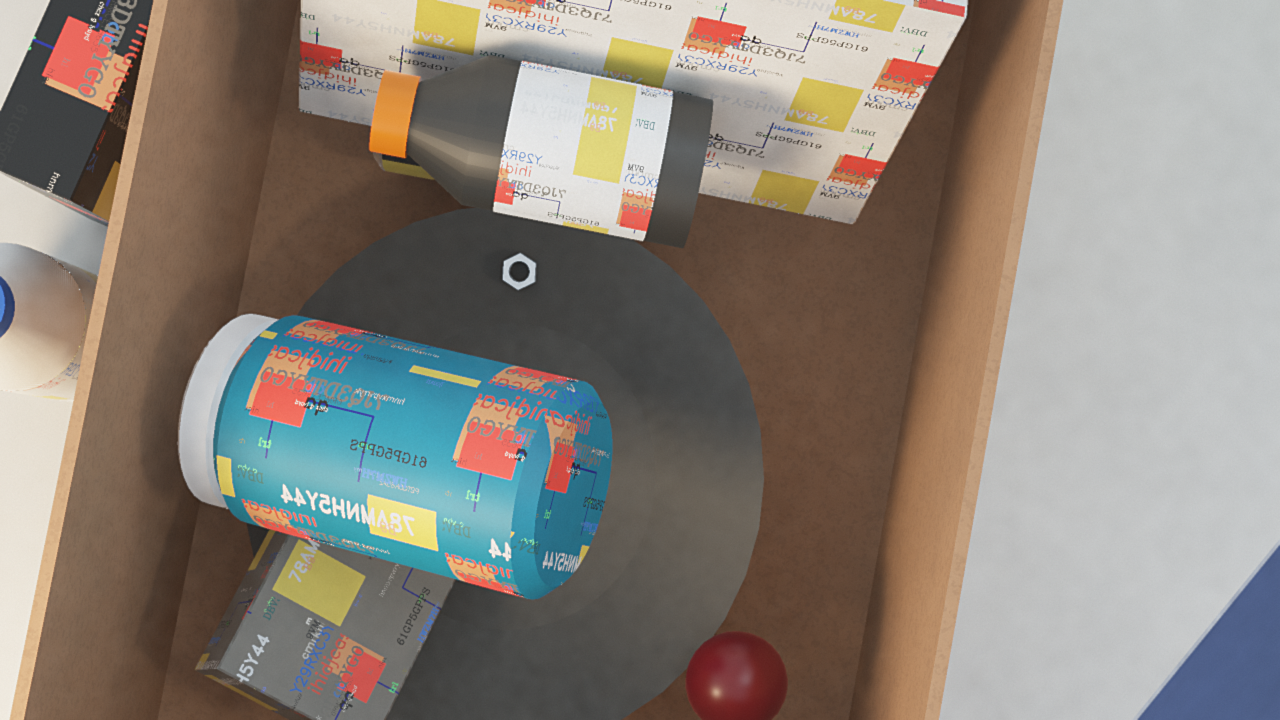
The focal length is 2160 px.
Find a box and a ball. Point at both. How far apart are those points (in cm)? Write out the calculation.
Box: at (323, 630), depth ≈ 82.7 cm
Ball: at (736, 678), depth ≈ 81.9 cm
Gap across the image ≈ 15.9 cm
Depth gap = 82.7 - 81.9 = 0.8 cm
Straight-line distance = √(gap across the image² + depth gap²) = √(15.9² + 0.8²) = 15.9 cm
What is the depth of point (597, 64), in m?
0.786
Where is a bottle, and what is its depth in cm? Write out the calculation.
Location: (552, 145)
Opposite edges: (374, 109), (701, 174)
Apparent size = √((701 - 374)² + (174 - 109)²) = 333 px
Actual size ≈ 11.9 cm
Depth = focal length × actual size / apparent size = 2160 × 11.9 / 333 = 77.2 cm
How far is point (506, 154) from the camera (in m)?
0.761
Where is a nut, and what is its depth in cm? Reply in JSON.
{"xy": [508, 275], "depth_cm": 87.6}
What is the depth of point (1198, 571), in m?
0.931
